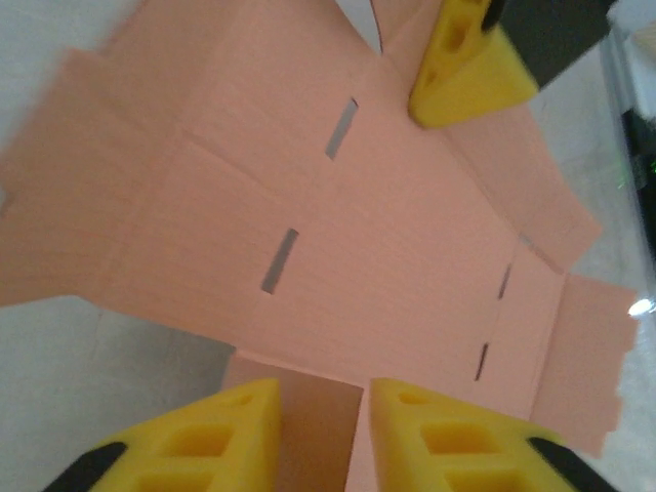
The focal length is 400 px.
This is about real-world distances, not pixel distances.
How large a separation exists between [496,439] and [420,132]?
0.360ft

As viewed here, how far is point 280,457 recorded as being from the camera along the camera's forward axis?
3.36 inches

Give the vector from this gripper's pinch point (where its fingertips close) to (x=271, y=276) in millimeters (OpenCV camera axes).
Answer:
(-15, -27, 17)

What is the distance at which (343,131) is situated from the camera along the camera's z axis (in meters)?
0.122

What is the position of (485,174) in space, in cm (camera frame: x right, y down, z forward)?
(7.2, -3.2, 17.7)

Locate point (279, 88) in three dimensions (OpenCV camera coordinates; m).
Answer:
(-0.011, -0.041, 0.104)

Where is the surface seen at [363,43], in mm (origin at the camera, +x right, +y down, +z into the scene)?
(12, -60, 119)

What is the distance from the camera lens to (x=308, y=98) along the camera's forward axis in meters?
0.111

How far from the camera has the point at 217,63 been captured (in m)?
0.092

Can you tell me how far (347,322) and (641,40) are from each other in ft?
2.319

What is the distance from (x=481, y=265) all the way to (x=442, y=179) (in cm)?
5.6

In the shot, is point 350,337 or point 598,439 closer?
point 350,337

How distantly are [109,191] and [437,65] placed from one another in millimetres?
103

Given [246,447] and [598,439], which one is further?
[598,439]

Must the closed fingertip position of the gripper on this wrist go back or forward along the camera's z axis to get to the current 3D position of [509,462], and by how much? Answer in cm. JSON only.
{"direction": "back", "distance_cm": 3.5}

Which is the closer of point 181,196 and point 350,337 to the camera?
point 181,196

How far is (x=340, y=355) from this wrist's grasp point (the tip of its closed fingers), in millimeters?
40

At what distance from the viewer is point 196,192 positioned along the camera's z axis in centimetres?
9.3

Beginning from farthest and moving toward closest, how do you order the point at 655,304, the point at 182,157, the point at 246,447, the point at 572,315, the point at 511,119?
the point at 655,304, the point at 572,315, the point at 511,119, the point at 182,157, the point at 246,447

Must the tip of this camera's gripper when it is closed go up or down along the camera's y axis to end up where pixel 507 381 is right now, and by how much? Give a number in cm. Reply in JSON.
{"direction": "down", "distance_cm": 4.0}

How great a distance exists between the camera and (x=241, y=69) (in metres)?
0.096

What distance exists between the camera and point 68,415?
0.135 m

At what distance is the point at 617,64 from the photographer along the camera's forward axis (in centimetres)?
49.8

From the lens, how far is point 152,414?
146 mm

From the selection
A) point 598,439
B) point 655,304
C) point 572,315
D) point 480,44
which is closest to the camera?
point 480,44

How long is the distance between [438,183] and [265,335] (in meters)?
0.091

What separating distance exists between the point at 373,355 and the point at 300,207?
0.205 ft
